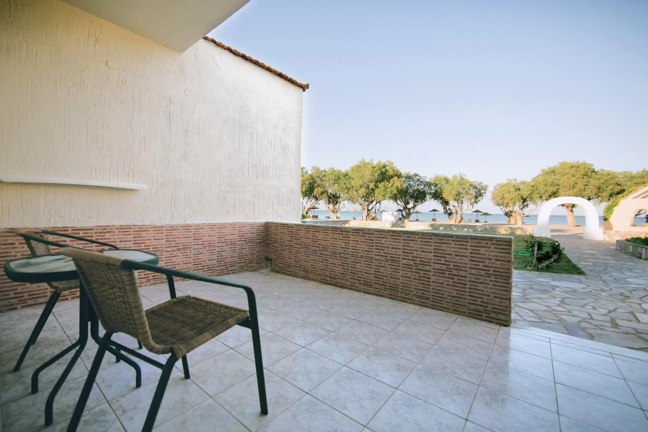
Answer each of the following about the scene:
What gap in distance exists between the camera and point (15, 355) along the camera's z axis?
7.18 feet

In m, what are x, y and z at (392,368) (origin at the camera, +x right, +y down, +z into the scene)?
(0.57, 1.26, 2.14)

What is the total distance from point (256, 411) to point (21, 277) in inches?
59.7

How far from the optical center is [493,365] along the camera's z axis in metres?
2.24

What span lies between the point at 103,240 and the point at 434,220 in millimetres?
28652

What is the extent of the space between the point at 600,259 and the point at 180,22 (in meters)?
13.1

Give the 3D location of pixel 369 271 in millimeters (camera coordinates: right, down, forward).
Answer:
(733, 901, 4195)

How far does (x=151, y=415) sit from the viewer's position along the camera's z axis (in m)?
1.05

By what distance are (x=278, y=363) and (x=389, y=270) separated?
2.32 meters

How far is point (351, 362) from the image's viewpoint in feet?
7.28

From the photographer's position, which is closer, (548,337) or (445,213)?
(548,337)

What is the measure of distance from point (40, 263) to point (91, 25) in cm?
391

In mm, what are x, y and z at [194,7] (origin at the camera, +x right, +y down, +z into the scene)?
(-1745, -2816, 3490)

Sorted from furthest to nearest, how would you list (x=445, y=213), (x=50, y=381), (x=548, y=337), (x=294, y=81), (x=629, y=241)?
(x=445, y=213)
(x=629, y=241)
(x=294, y=81)
(x=548, y=337)
(x=50, y=381)

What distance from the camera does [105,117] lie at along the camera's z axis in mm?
3844

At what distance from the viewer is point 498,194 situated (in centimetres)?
2814

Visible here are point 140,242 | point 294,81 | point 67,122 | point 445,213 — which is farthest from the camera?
point 445,213

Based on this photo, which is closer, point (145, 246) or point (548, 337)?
point (548, 337)

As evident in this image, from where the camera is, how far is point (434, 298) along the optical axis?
3.58 metres

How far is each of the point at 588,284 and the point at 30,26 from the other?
33.9 feet

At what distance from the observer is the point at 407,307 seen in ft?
11.8

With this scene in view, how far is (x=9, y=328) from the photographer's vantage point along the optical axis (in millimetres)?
2688

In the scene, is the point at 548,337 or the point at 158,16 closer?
the point at 548,337
